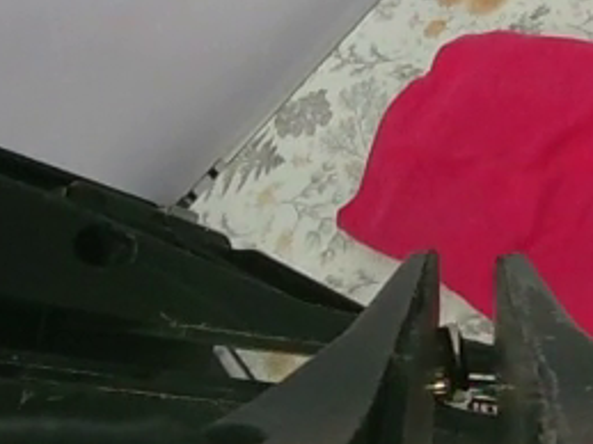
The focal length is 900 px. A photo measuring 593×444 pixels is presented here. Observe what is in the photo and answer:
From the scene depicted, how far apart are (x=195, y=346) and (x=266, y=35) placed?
740mm

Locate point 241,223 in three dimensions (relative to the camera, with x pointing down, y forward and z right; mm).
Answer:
(0, 802, -45)

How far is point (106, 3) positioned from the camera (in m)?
0.800

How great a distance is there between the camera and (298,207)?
766 millimetres

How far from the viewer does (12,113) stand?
0.816m

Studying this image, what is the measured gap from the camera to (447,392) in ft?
0.535

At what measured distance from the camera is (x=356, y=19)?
0.880 metres

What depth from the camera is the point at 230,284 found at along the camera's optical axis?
0.165 m

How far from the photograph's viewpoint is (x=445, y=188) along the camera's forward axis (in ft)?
2.124

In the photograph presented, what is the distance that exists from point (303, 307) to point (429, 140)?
0.518 meters

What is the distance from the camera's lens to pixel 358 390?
0.088 metres

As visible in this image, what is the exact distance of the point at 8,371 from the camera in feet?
0.523

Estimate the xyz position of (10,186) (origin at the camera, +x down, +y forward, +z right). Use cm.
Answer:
(-0.6, 15.3, -4.4)

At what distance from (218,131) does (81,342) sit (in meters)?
0.761

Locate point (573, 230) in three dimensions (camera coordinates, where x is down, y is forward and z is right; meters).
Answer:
(0.006, 0.573, 0.181)

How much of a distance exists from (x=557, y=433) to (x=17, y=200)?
0.343ft
